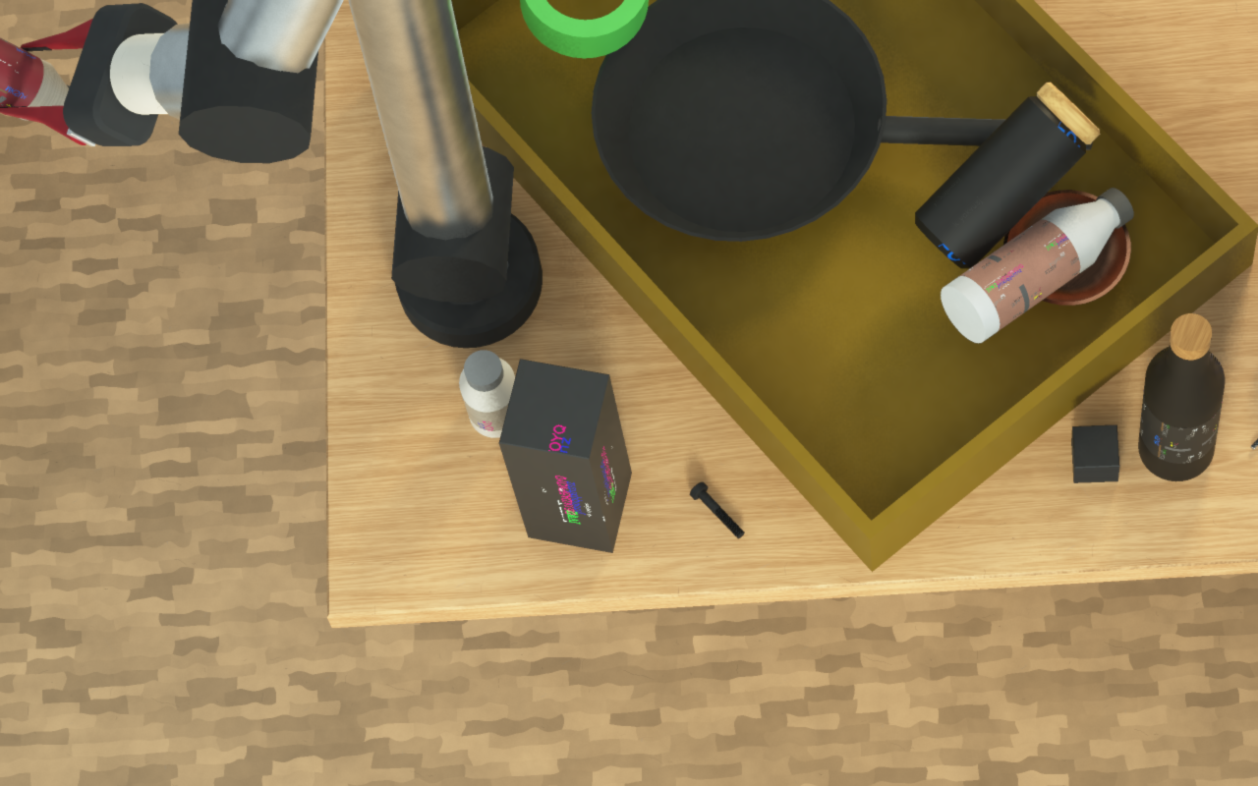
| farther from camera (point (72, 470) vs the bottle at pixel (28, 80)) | Point (72, 470) |
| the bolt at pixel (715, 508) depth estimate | 10.1 feet |
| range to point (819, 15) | 10.5 feet |
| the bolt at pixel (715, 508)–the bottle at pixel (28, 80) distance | 2.1 feet |
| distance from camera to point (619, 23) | 10.4 feet |
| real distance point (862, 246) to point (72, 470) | 3.6 feet |
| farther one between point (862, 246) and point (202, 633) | Point (202, 633) |
